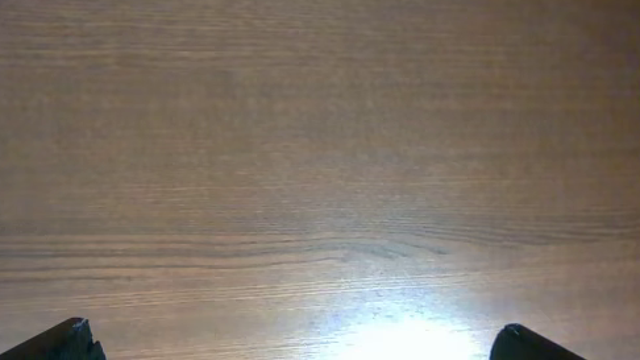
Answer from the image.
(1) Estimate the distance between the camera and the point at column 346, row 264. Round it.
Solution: ~15 in
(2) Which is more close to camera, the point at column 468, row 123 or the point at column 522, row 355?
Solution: the point at column 522, row 355
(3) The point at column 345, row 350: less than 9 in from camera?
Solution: no
